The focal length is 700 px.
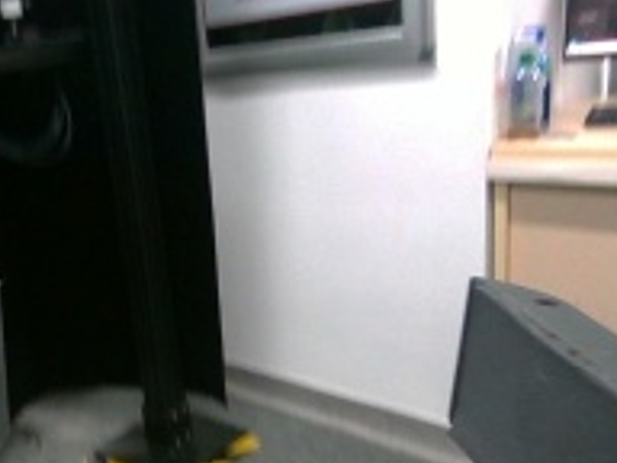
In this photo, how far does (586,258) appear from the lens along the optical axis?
148.3cm

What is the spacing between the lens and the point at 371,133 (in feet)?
5.30

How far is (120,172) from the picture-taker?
157.7 cm

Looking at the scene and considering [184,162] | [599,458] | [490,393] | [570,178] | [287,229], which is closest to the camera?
[599,458]

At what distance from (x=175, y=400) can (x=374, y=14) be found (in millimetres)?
1016

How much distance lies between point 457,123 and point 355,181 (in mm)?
271

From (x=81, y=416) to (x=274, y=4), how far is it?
1.14 m

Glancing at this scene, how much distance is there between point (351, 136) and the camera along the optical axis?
5.388 feet

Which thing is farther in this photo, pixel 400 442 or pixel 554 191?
pixel 400 442

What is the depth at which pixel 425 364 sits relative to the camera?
171.7cm

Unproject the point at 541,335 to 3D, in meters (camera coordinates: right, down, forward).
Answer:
(0.027, 0.013, 0.090)

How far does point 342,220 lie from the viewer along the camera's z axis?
1.72 m

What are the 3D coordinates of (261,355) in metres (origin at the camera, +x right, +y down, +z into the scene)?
(-0.136, 0.354, 1.994)

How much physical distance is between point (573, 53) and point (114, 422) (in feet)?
4.70

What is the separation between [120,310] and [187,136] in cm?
49.6

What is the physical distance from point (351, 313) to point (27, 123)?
2.958ft

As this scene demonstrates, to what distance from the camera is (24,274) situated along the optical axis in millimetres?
1526

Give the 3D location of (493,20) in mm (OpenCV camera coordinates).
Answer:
(338, -396, 1443)

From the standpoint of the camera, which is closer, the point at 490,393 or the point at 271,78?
the point at 490,393

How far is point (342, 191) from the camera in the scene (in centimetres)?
169.7

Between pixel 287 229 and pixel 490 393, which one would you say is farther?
pixel 287 229

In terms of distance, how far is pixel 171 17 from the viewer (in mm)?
1527

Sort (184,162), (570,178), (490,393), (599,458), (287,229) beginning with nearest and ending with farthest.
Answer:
(599,458)
(490,393)
(570,178)
(184,162)
(287,229)
